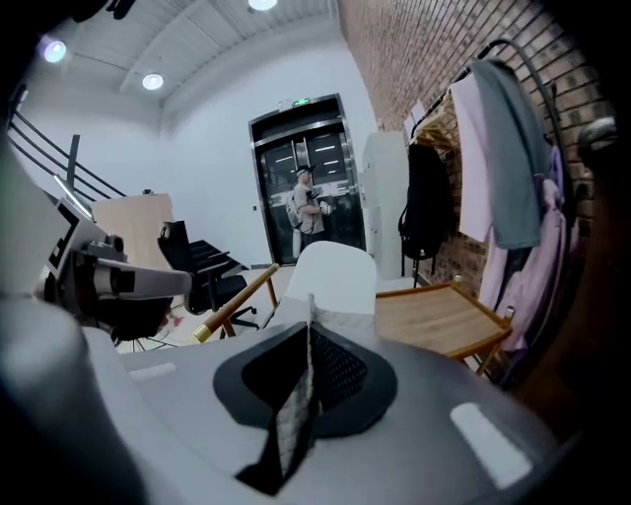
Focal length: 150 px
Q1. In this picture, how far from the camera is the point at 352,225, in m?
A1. about 2.77 meters

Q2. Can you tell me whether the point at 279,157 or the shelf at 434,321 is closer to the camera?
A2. the shelf at 434,321

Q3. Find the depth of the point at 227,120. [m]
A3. about 2.47 meters

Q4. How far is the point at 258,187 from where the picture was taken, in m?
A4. about 2.77 meters

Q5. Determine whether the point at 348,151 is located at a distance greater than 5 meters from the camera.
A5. nope

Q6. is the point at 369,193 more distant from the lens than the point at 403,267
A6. yep

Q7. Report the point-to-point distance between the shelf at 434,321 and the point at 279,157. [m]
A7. about 3.33 meters

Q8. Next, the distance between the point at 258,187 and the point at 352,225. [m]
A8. about 1.99 meters

